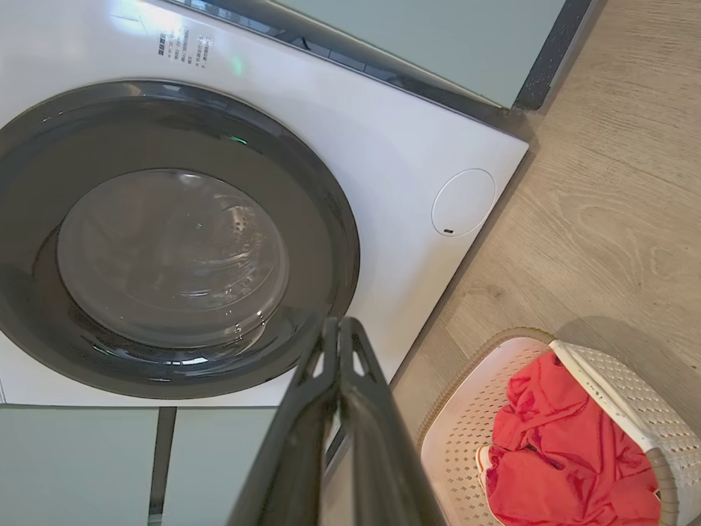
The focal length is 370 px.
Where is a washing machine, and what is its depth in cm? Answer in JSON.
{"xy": [169, 191], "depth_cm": 46.8}
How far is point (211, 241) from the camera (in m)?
0.531
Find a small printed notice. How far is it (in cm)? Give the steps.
Location: (185, 43)
Endpoints: (158, 42), (212, 47)
Size in the image = √((212 - 158)² + (47 - 42)²) = 54 px
True size ≈ 5.5 cm
Depth = focal length × true size / size in the image = 370 × 5.5 / 54 = 37.7 cm
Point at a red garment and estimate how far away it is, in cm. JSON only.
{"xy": [571, 477], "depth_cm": 38.8}
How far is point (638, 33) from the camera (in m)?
0.464
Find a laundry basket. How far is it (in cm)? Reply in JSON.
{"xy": [458, 424], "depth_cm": 50.9}
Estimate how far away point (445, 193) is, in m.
0.570
